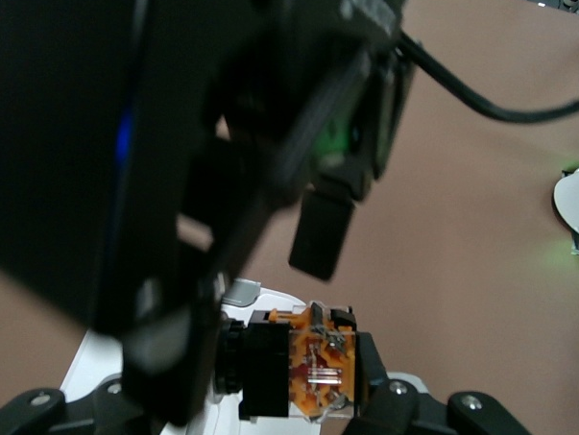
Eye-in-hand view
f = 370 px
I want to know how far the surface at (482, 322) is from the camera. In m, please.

0.570m.

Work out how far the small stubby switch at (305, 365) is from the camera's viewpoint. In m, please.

0.128m.

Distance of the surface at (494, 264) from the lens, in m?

0.620m.

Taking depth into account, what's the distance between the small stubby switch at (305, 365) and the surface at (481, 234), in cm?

61.3cm.

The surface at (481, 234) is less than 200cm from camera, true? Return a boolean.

True

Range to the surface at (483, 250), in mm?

631mm.

